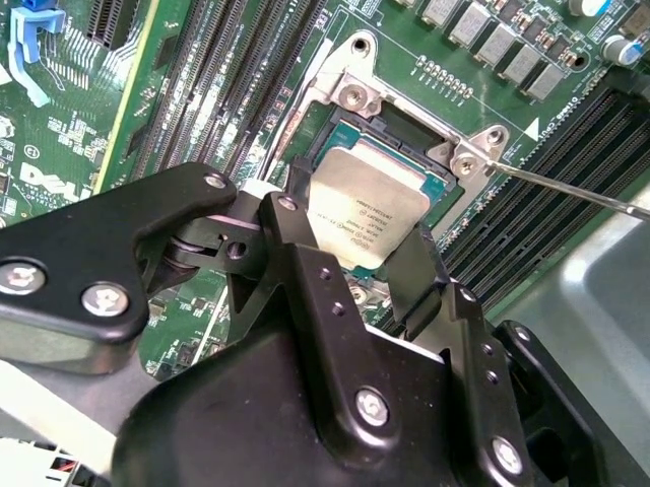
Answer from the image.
The cpu near (368, 208) sits 145 millimetres from the camera.
From the lens, the spot at (461, 277) is about 173 millimetres away.
The range from the camera to the spot at (525, 151) is 142 millimetres.
The depth of the spot at (265, 14) is 116 millimetres.
Seen from the camera, of the spot at (135, 196) and the spot at (405, 270) the further one is the spot at (405, 270).
The straight-line distance between the cpu near (368, 208) and the spot at (405, 270) is 26 millimetres.
The spot at (582, 405) appears at a camera distance of 97 millimetres.
